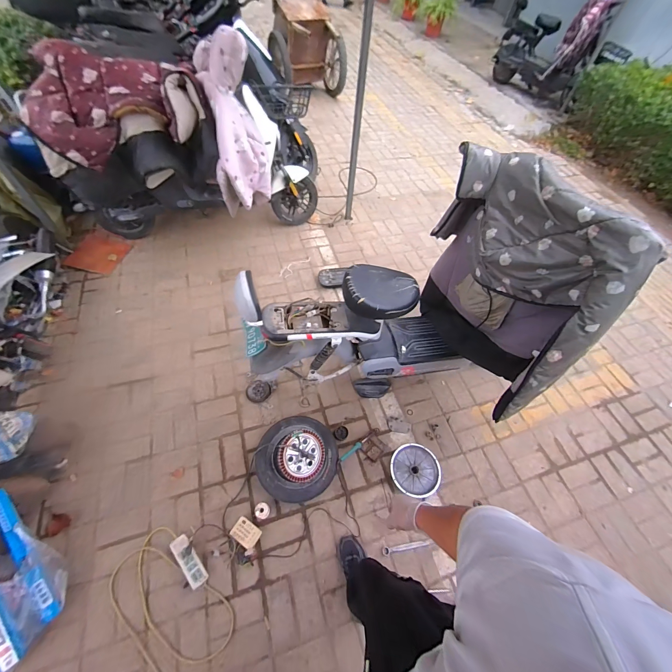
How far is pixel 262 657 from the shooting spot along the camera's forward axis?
102.2cm

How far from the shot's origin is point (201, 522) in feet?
3.95

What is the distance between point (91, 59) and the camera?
147.2cm

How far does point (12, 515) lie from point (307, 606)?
1.09 metres

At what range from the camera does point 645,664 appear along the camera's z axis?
142 millimetres

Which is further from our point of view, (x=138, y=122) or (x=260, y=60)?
(x=260, y=60)

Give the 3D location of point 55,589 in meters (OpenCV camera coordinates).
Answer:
(-0.949, 0.857, 1.030)

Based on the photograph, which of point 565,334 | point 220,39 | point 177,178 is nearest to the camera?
point 565,334

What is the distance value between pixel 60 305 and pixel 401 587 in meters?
2.09

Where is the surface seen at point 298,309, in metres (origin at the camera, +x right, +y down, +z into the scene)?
(-0.138, -0.098, 1.115)

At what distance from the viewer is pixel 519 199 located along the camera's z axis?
91.4 centimetres

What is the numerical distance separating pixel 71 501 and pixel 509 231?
6.115ft

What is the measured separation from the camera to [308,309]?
1111 millimetres

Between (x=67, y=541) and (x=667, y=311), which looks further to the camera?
(x=667, y=311)

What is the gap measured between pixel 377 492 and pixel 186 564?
0.77 m

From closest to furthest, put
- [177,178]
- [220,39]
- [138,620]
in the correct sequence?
1. [138,620]
2. [220,39]
3. [177,178]

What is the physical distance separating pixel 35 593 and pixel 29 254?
4.913ft

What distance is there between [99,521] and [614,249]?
1891 millimetres

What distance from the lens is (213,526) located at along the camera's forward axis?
118.7 centimetres

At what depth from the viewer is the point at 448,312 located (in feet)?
4.62

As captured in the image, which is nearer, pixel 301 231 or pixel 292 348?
pixel 292 348

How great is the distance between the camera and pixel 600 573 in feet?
0.63

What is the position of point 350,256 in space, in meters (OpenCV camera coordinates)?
(0.097, -0.531, 2.041)
